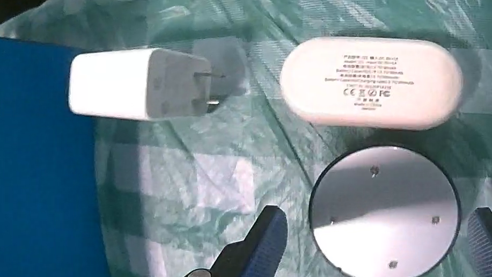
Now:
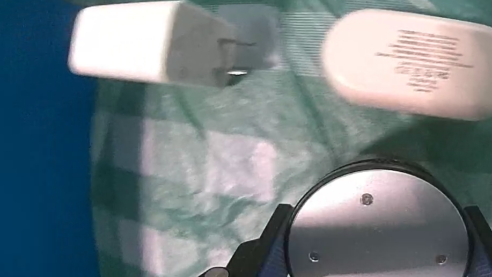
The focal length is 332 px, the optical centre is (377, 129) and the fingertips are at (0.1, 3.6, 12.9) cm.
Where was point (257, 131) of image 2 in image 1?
[237, 150]
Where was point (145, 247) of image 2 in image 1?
[150, 258]
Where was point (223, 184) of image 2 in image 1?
[212, 199]
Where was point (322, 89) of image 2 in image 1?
[288, 110]
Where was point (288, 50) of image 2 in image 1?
[258, 76]
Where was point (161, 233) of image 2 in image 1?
[163, 246]
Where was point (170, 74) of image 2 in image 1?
[153, 112]
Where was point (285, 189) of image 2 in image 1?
[264, 200]
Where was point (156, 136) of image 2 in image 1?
[151, 160]
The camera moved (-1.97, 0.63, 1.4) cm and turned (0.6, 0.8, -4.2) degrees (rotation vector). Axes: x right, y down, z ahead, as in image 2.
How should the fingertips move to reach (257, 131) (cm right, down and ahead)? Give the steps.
In image 1: (237, 150)
Lens distortion: too large to triangulate
Estimated depth ≈ 14.0 cm
Right of the camera ≈ -5.3 cm
Down from the camera ≈ 0.1 cm
From the fingertips = (right, down, depth) - fingertips = (-5.3, 0.1, 14.0) - (0.1, 3.6, 12.9) = (-5.4, -3.5, 1.1) cm
Would the fingertips close on that exact spot? no
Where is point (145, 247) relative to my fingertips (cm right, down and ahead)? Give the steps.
In image 1: (150, 258)
Lens distortion: too large to triangulate
Estimated depth ≈ 14.6 cm
Right of the camera ≈ -13.2 cm
Down from the camera ≈ 6.7 cm
From the fingertips = (right, down, depth) - fingertips = (-13.2, 6.7, 14.6) - (0.1, 3.6, 12.9) = (-13.3, 3.1, 1.7) cm
Would the fingertips close on that exact spot? no
